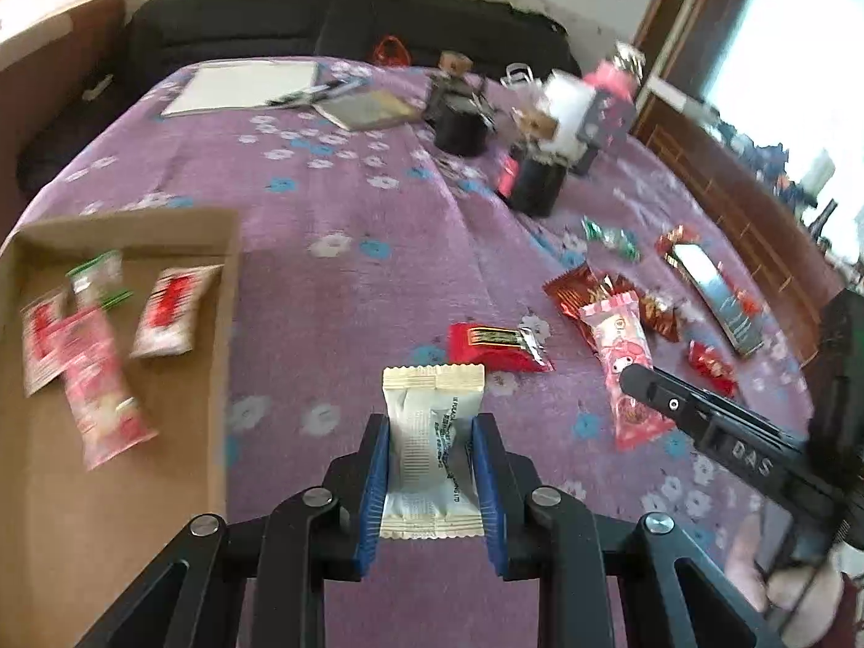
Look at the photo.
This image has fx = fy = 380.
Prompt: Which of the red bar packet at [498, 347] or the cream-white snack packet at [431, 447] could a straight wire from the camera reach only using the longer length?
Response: the red bar packet

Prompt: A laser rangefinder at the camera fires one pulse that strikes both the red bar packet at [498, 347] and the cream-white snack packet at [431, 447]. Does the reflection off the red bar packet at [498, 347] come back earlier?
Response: no

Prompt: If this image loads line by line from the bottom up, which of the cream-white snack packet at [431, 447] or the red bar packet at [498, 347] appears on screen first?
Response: the cream-white snack packet

